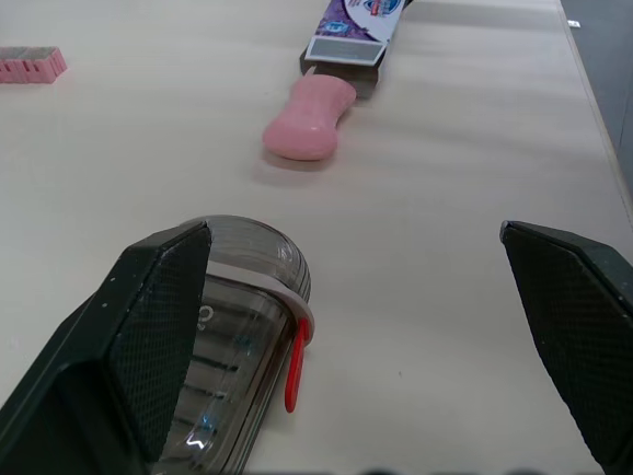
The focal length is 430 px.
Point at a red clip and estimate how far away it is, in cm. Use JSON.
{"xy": [303, 329], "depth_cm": 16.2}
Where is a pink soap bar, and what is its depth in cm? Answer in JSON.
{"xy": [301, 135], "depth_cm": 27.2}
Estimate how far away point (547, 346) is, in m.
0.08
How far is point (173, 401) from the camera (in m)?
0.08
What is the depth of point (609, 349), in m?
0.07
